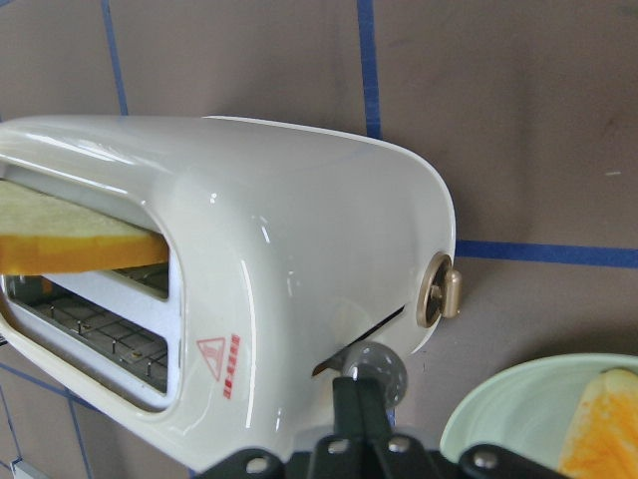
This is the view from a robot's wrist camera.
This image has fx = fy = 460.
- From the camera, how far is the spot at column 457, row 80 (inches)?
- Around 9.9 in
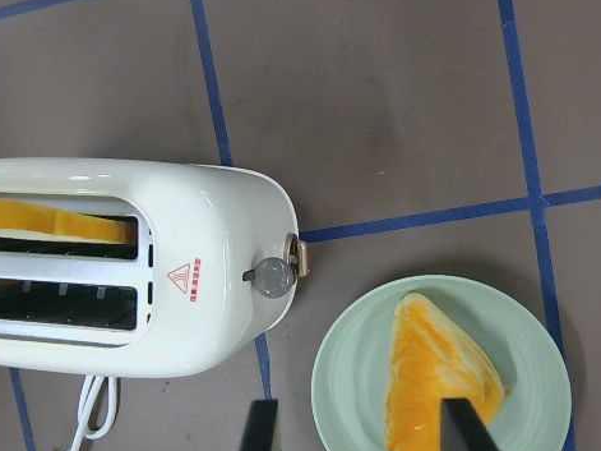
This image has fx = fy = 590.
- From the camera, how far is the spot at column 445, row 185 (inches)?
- Around 18.3 in
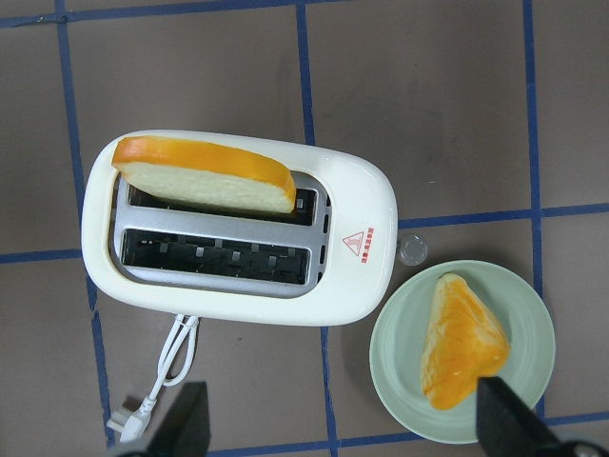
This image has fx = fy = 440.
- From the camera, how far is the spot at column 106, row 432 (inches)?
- Around 19.2 in
